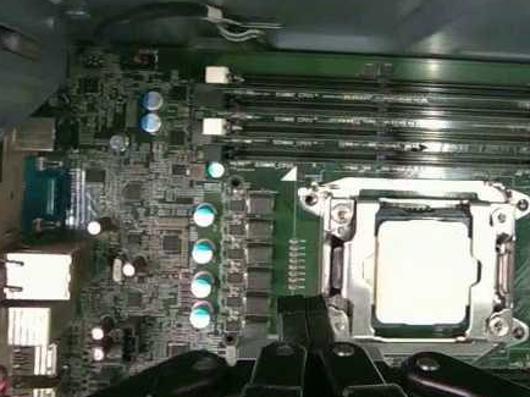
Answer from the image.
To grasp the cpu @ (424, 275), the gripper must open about 4.4 centimeters.
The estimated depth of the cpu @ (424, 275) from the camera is 20.2 centimeters.
